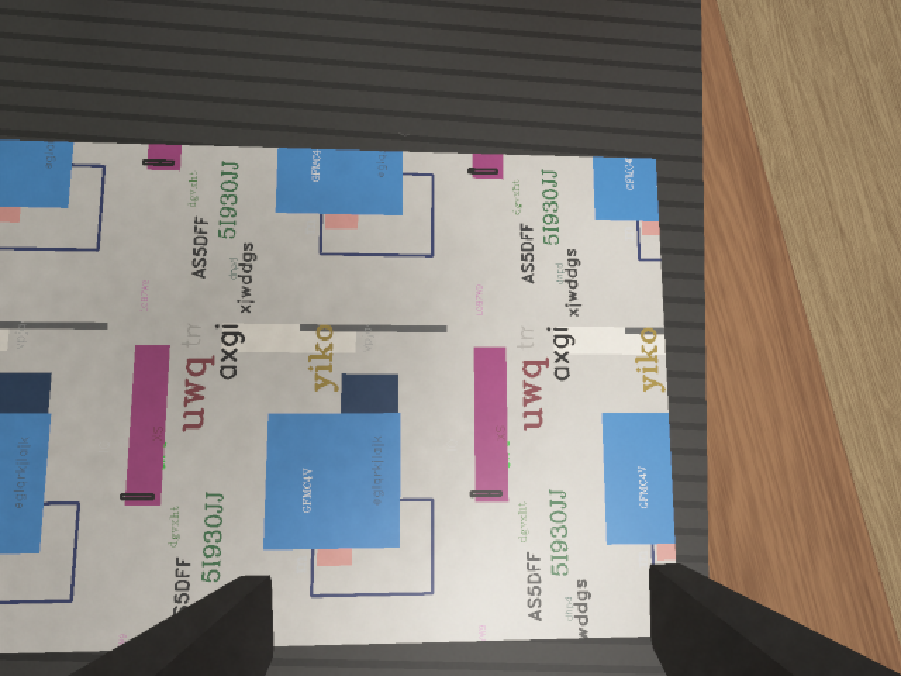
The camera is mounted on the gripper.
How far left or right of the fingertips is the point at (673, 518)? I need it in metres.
Right by 0.093 metres.
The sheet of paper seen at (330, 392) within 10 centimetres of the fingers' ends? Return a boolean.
False
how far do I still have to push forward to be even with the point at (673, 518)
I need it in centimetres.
About 15.7 centimetres.
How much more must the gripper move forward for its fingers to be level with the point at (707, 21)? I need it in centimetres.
About 19.7 centimetres.
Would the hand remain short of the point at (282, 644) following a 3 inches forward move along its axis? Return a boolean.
True
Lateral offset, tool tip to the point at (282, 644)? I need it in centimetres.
Left by 7.0 centimetres.
